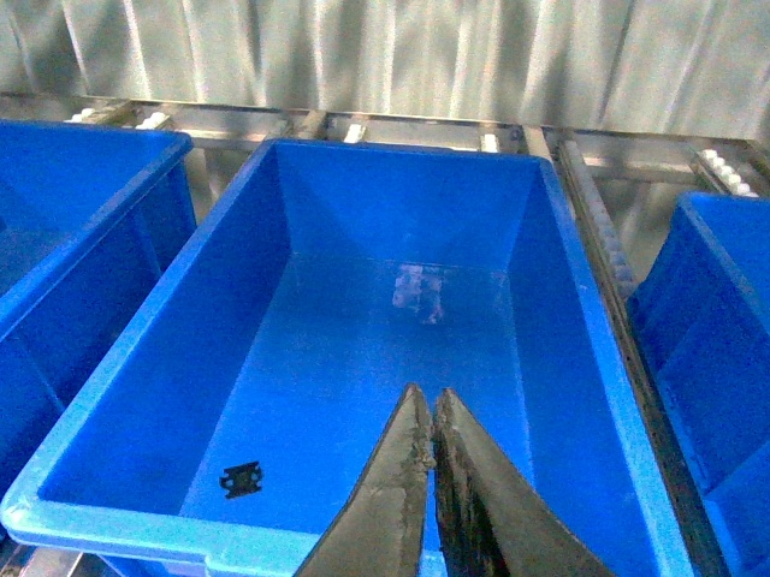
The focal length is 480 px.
1. Suppose a robot must pull the deep blue crate near (146, 362), not push it, so it ends up further off-centre in the image. Which side of the deep blue crate near (146, 362) should the gripper hold, right or left? Format: JSON
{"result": "left"}
2. If a crop mistakenly cut the part of the deep blue crate near (146, 362) out of the photo, which half was removed, left or right? Format: JSON
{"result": "left"}
